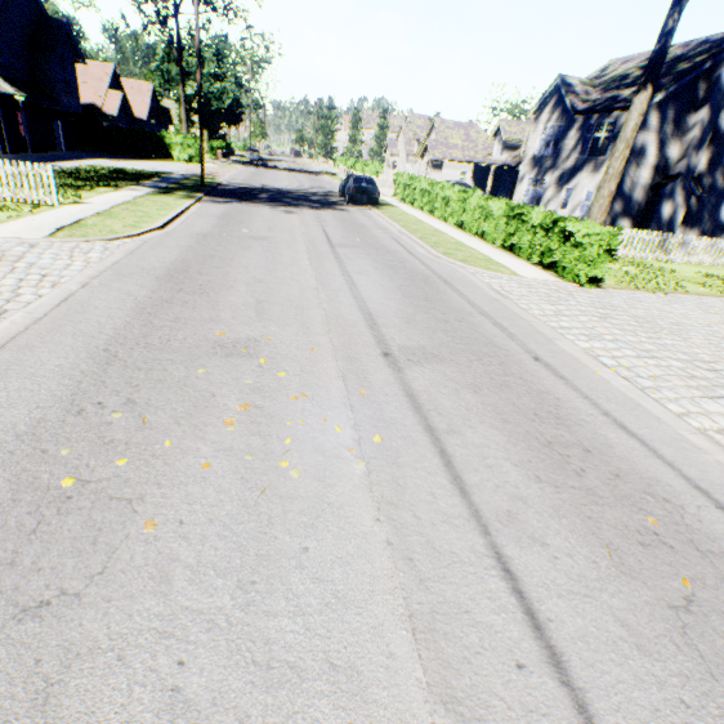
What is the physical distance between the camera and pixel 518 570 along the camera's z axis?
3347mm

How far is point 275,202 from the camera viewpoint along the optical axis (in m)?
20.9

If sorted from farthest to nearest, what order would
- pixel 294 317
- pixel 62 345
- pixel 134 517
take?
1. pixel 294 317
2. pixel 62 345
3. pixel 134 517

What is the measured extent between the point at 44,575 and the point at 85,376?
2727mm

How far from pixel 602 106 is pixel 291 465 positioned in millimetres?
29937

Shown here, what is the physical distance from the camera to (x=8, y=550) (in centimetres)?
292

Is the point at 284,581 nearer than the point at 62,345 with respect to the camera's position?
Yes

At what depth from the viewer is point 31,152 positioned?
26394mm

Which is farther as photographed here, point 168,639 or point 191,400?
point 191,400

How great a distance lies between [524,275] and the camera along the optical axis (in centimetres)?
1258

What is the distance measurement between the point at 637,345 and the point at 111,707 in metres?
9.28

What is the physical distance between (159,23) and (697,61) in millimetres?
40803

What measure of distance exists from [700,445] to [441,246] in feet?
36.9

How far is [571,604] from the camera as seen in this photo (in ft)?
10.3

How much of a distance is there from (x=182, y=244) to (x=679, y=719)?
12.1 m

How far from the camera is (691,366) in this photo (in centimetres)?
764

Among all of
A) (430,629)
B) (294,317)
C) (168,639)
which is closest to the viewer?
(168,639)

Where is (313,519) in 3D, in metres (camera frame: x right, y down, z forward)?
(-0.41, 1.32, 3.51)

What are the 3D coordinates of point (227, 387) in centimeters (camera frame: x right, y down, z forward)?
(-168, 30, 513)

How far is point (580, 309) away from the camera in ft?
32.9

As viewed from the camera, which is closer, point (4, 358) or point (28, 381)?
point (28, 381)

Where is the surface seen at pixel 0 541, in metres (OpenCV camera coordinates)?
(-2.58, 1.28, 2.97)

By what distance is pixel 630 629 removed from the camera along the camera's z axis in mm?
3035
